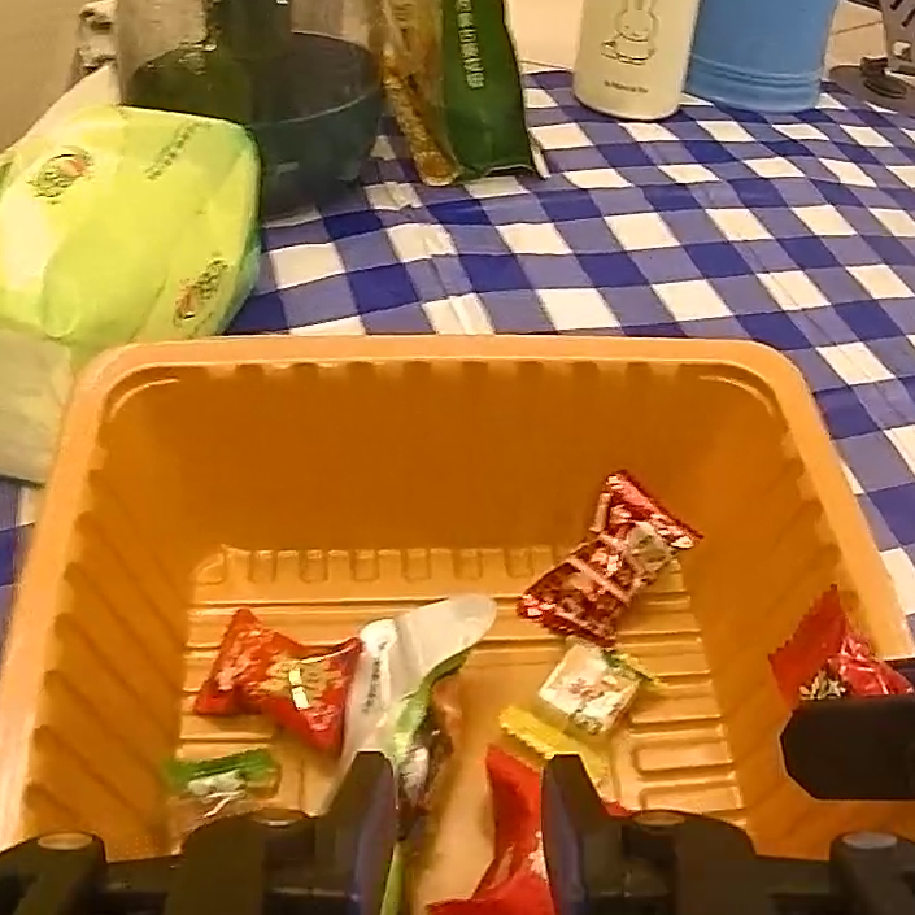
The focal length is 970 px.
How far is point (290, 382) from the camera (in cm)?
27.2
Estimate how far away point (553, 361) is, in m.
0.277
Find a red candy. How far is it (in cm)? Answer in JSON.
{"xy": [270, 676], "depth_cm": 25.9}
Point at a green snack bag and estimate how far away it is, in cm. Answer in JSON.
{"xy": [449, 66], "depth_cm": 42.2}
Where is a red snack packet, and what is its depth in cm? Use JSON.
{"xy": [579, 600], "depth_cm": 28.8}
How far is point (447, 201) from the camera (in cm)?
45.3
